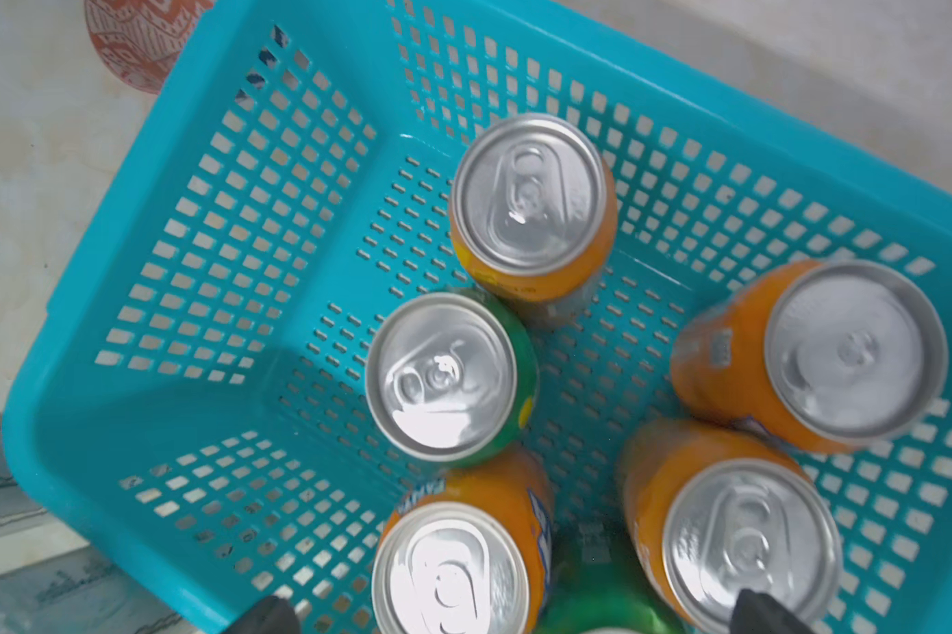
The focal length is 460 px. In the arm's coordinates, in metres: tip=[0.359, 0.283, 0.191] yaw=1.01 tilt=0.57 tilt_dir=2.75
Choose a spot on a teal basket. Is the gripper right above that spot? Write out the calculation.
Teal basket: pixel (194, 435)
Where the gripper would land: (544, 494)
Gap right in the picture ≈ -0.182 m
Gap up in the picture ≈ 0.017 m
Picture right, in the arm's axes = (cos(yaw), sin(yaw)) = (cos(1.01), sin(1.01)) = (0.532, 0.847)
Picture up, in the arm's axes = (-sin(yaw), cos(yaw)) = (-0.847, 0.532)
Move = gap right * picture right + gap up * picture up = -0.182 * (0.532, 0.847) + 0.017 * (-0.847, 0.532) = (-0.111, -0.145) m
New position = tip + move = (0.359, 0.283) + (-0.111, -0.145) = (0.248, 0.138) m
Distance to move = sqrt((-0.111)^2 + (-0.145)^2) = 0.183 m
Lined up (within 0.02 m)? 0.183 >= 0.02, so no
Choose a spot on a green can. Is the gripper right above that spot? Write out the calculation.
Green can: pixel (450, 363)
Where the gripper would land: (544, 494)
Gap right in the picture ≈ -0.032 m
Gap up in the picture ≈ 0.049 m
Picture right, in the arm's axes = (cos(yaw), sin(yaw)) = (cos(1.01), sin(1.01)) = (0.532, 0.847)
Picture up, in the arm's axes = (-sin(yaw), cos(yaw)) = (-0.847, 0.532)
Move = gap right * picture right + gap up * picture up = -0.032 * (0.532, 0.847) + 0.049 * (-0.847, 0.532) = (-0.059, -0.001) m
New position = tip + move = (0.359, 0.283) + (-0.059, -0.001) = (0.300, 0.282) m
Distance to move = sqrt((-0.059)^2 + (-0.001)^2) = 0.059 m
Lined up (within 0.02 m)? 0.059 >= 0.02, so no
